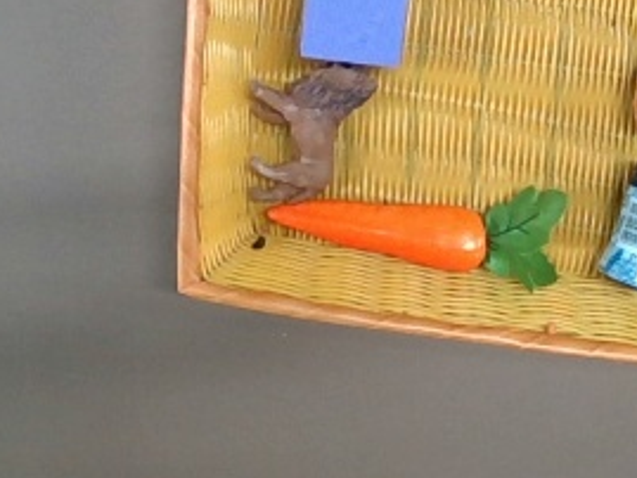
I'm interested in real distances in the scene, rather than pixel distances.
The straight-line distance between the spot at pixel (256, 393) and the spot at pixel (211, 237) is 13.2 cm.
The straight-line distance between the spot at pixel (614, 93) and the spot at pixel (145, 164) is 31.6 cm.
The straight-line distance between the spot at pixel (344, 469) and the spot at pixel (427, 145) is 23.8 cm.
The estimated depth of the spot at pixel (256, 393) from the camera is 65.1 cm.
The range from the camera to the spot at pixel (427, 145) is 60.8 cm.
